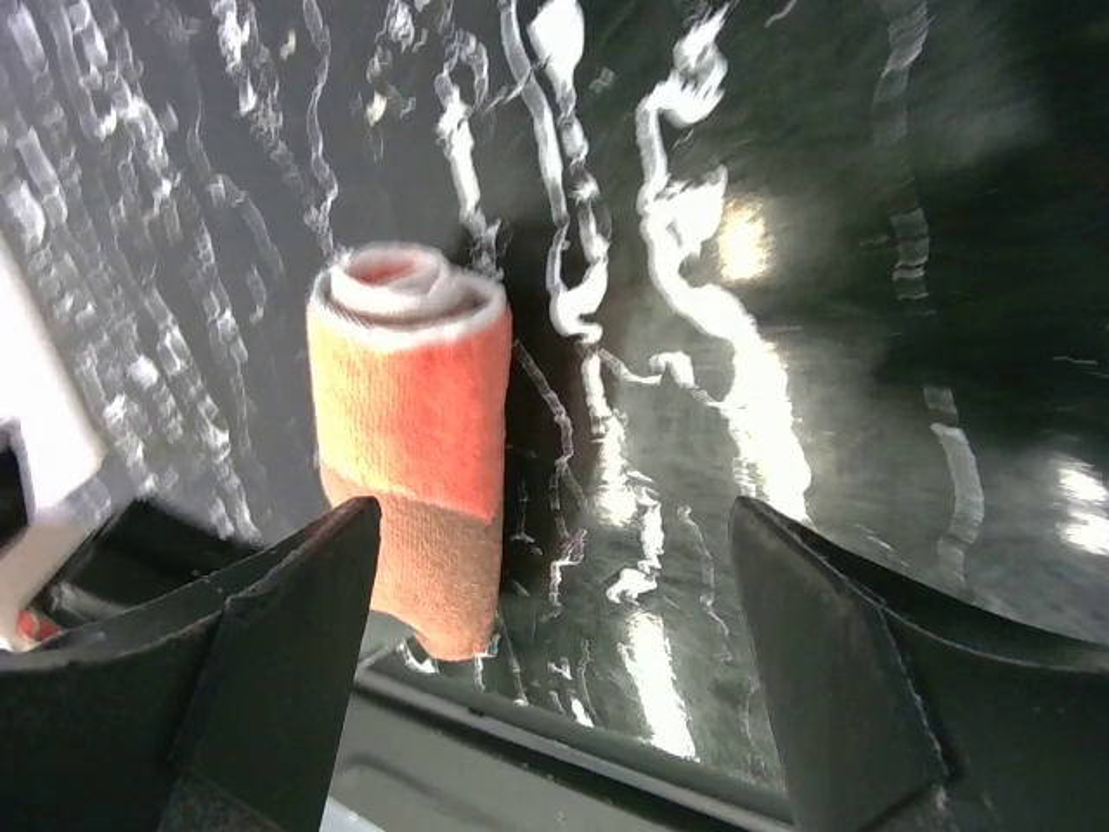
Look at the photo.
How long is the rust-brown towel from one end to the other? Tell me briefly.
Probably 13.3cm.
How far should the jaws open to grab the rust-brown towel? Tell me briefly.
Just about 5.9cm.
